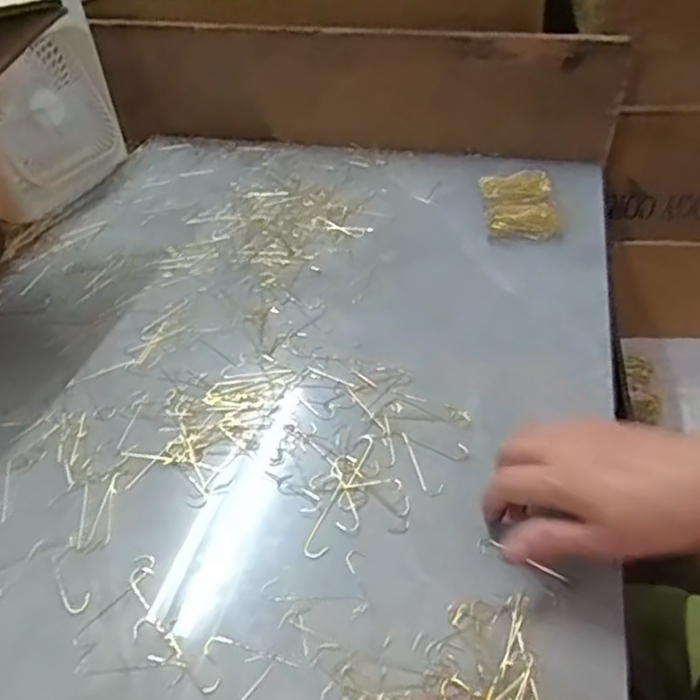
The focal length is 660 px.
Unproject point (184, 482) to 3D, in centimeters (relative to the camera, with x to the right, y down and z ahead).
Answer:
(-11.7, 9.3, 46.3)

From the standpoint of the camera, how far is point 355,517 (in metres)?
0.432

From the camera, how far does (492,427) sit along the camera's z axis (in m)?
0.488

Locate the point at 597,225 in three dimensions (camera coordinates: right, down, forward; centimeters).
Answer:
(26.2, -13.2, 69.3)

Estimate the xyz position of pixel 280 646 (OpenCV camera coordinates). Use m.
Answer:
(-0.039, 0.167, 0.371)

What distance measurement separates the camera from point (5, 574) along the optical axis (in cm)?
41.6

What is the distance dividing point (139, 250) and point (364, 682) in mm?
513

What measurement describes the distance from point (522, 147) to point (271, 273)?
419 mm

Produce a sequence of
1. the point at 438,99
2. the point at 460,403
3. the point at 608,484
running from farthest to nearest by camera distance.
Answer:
the point at 438,99 → the point at 460,403 → the point at 608,484

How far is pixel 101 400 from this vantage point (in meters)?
0.532

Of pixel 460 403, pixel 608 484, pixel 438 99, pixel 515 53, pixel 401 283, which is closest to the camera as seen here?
pixel 608 484

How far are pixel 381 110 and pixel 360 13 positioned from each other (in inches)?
4.93

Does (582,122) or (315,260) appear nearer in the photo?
(315,260)

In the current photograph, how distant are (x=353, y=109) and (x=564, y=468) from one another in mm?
693

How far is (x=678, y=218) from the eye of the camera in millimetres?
879

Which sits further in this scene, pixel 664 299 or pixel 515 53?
pixel 664 299

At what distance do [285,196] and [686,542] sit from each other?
0.598m

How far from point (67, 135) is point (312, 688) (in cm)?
73.1

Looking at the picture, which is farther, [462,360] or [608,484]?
[462,360]

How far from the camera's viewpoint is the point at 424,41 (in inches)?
30.67

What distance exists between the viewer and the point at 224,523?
43.5cm

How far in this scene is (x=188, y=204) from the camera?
79.3cm

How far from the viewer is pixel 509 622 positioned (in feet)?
1.219
